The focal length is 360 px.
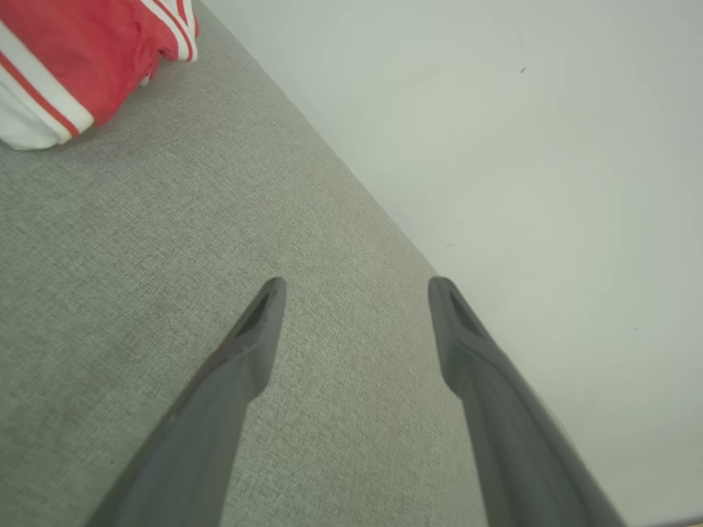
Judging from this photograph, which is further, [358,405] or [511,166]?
[511,166]

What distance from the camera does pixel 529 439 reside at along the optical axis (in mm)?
60

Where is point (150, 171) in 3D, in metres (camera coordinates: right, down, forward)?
(-0.110, -0.051, 0.193)

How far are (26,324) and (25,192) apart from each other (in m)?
0.058

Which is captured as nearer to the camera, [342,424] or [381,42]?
[342,424]

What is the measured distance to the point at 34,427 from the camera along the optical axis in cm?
11.4

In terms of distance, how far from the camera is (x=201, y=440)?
6.2cm

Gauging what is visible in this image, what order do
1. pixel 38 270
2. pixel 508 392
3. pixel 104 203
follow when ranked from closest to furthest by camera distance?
pixel 508 392
pixel 38 270
pixel 104 203

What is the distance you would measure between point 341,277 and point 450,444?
0.162 m

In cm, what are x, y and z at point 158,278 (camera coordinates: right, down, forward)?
(-9.3, 0.7, 16.8)

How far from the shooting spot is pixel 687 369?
0.718 m

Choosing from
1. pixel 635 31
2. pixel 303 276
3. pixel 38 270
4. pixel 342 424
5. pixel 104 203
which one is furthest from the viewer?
pixel 635 31

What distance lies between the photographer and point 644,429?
828mm

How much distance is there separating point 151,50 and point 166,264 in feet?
0.338

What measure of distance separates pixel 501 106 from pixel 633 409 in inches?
30.82

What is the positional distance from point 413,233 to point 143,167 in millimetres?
516

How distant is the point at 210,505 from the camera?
61mm

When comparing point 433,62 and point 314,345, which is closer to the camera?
point 314,345

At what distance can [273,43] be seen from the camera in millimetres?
533

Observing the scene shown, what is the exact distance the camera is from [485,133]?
555mm

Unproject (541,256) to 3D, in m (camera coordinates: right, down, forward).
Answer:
(0.348, -0.013, 0.642)

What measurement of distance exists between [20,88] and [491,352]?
0.194 meters

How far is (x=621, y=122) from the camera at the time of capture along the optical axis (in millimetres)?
518
